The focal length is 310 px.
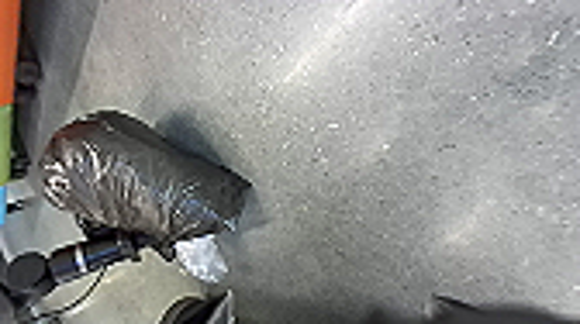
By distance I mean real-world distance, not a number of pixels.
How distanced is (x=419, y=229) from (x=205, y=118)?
0.39m

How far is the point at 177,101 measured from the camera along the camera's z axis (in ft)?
1.93

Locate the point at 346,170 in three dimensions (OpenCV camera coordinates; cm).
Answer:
(7.6, 1.1, 41.0)

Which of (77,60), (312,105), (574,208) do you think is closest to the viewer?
(574,208)

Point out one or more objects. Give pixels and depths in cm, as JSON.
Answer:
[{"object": "floor", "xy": [371, 174], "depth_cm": 39.0}]

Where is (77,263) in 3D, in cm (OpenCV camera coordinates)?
(-37.1, 17.9, 54.6)

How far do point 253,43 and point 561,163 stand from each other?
376 millimetres

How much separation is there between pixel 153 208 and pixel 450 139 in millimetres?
405

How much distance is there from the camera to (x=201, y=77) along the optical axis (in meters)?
0.53

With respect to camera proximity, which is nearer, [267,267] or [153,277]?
[267,267]

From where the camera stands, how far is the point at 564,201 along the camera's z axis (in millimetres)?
281

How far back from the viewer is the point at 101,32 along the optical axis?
2.250ft

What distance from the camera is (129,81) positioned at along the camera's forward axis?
671 mm

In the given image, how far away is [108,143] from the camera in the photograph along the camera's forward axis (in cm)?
45.0

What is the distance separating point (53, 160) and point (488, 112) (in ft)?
1.84

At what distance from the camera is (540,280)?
1.017ft

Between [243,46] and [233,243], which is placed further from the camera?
[233,243]

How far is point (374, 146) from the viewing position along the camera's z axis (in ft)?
1.24
